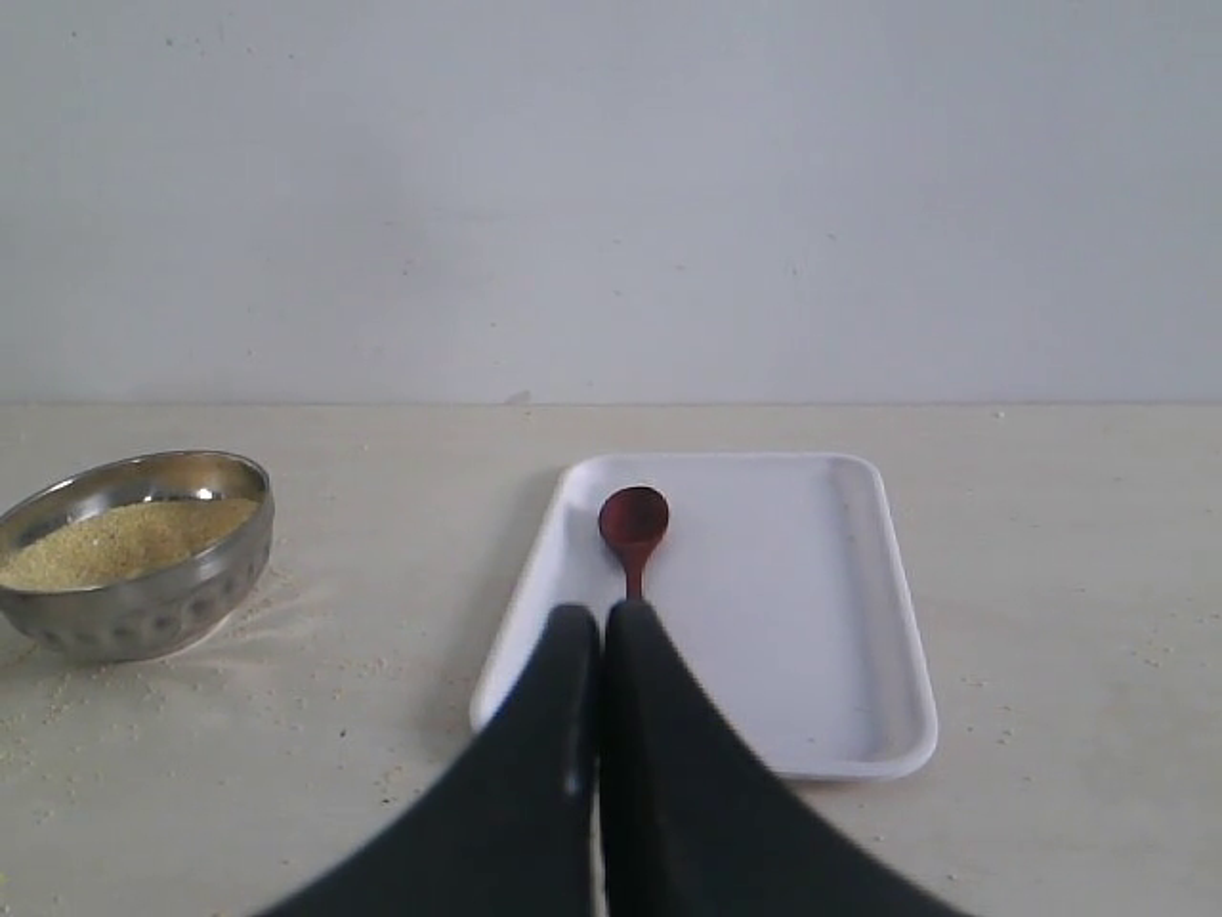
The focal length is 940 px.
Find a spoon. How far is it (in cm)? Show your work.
Pixel: (634, 522)
Edges: (601, 529), (654, 549)
Apparent span = √((654 − 601)² + (549 − 529)²) = 57 px
Actual span ≈ 3.3 cm
Distance = focal length × actual span / apparent span = 940 × 3.3 / 57 = 54.4 cm
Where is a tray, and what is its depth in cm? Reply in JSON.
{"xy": [802, 612], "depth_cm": 47.1}
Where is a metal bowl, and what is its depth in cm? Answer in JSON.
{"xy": [134, 583], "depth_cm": 42.7}
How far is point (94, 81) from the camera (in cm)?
65.6
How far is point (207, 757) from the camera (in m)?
0.414
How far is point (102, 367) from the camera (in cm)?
78.4
